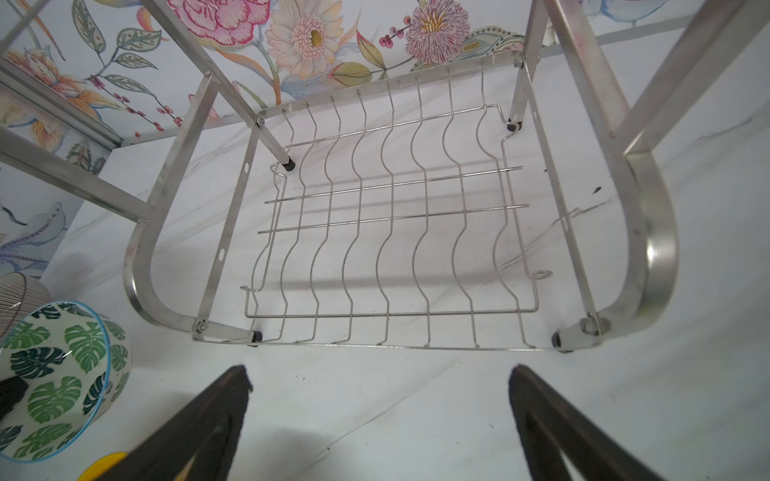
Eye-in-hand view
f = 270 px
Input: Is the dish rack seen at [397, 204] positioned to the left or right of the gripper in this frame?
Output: right
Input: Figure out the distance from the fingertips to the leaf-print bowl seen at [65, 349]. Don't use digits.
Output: three hundred seventy-four millimetres
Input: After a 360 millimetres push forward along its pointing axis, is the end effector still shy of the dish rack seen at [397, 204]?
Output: no
